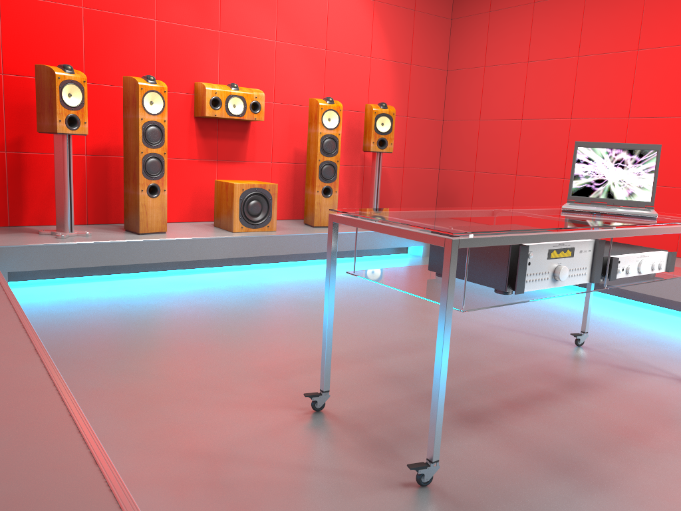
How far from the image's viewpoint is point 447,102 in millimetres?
6066

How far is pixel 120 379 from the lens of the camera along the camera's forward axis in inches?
86.0

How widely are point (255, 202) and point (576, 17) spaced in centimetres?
304

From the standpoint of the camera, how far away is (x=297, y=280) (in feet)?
13.1

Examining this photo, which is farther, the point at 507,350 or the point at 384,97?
the point at 384,97

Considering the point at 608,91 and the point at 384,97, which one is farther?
the point at 384,97

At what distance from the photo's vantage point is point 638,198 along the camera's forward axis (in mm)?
2461

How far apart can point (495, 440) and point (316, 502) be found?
671 millimetres

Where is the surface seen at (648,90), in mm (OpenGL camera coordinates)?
(2296, 1234, -4403)

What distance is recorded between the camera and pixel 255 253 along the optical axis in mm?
4237

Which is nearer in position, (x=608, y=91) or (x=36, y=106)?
(x=36, y=106)

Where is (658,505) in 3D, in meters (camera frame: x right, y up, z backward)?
(0.84, -0.66, -1.56)

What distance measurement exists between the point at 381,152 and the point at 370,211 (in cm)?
325

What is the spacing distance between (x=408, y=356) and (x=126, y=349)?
3.99 ft

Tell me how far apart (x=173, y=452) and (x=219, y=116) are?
3.27 m

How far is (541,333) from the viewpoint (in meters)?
3.07

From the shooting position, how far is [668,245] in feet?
14.3

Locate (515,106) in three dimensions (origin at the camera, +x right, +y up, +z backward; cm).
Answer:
(159, 136, -539)

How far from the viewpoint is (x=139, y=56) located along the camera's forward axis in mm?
4302

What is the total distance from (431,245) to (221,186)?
9.07 feet

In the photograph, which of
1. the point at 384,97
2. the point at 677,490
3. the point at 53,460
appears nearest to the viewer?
the point at 53,460

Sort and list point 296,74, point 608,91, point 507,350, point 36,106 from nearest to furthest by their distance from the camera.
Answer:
point 507,350
point 36,106
point 608,91
point 296,74

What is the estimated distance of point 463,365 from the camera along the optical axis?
2.53 metres
